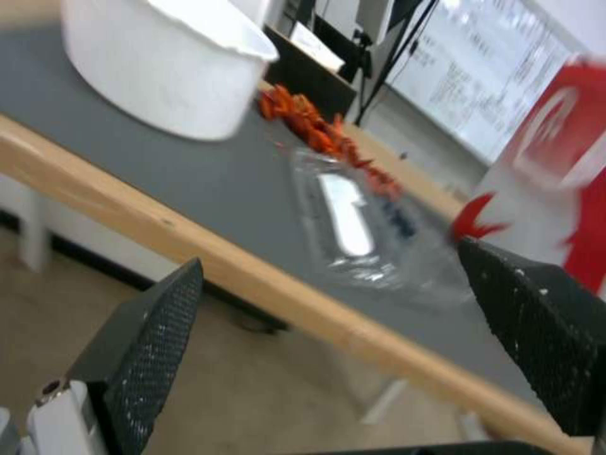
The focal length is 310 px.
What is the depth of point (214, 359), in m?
1.083
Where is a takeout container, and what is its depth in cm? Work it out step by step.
Location: (182, 64)
Endpoints: (77, 70), (264, 70)
Size in pixels = 264 - 77 = 187 px
True size ~ 17.9 cm
Depth = focal length * true size / size in pixels = 310 * 17.9 / 187 = 29.7 cm
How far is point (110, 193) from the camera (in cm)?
22.0
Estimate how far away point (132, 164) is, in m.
0.251
